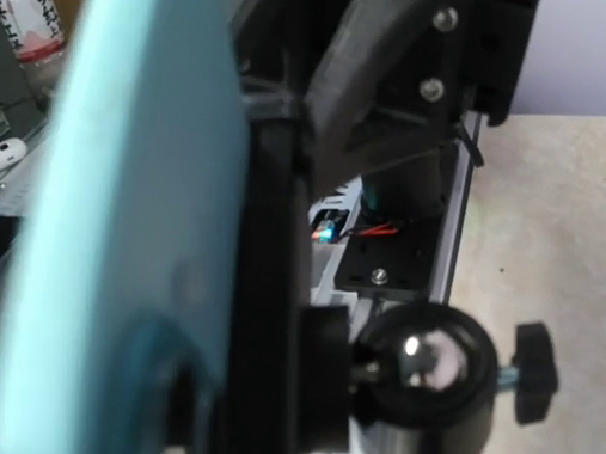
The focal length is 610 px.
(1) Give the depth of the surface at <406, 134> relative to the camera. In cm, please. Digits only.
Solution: 16.2
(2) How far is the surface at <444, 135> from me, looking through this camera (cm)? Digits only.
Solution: 17.4
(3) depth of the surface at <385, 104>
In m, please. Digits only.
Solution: 0.167
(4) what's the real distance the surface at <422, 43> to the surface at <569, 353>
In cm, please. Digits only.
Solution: 27.2
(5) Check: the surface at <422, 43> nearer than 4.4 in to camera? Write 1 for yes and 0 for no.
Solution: 0
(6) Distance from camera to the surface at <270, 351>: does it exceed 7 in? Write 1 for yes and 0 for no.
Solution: 0
